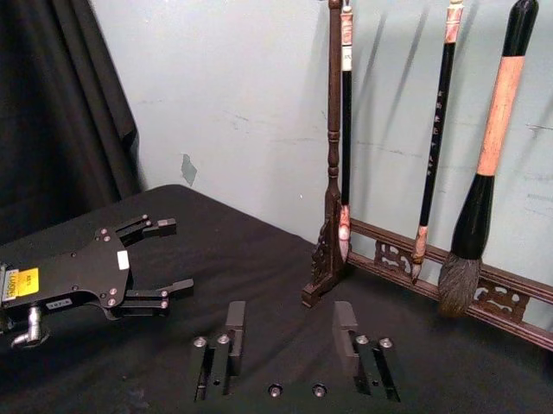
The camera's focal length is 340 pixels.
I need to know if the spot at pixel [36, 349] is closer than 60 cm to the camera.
yes
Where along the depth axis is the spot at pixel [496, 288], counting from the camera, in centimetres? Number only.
30.1
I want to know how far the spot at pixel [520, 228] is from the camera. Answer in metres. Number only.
0.315
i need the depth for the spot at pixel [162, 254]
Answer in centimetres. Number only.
55.1
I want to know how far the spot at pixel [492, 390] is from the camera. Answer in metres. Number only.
0.305
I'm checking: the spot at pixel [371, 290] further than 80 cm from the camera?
no
